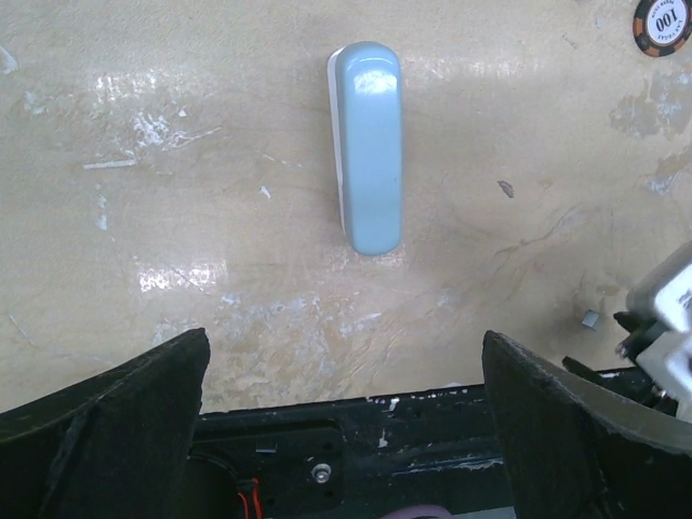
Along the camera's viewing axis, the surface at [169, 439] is 0.12 meters out.
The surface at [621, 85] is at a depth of 0.28 meters.
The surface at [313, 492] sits 0.33 meters from the camera.
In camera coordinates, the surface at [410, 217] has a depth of 0.28 meters.
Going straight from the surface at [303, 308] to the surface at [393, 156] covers 0.12 meters.
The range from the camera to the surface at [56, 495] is 0.08 meters.
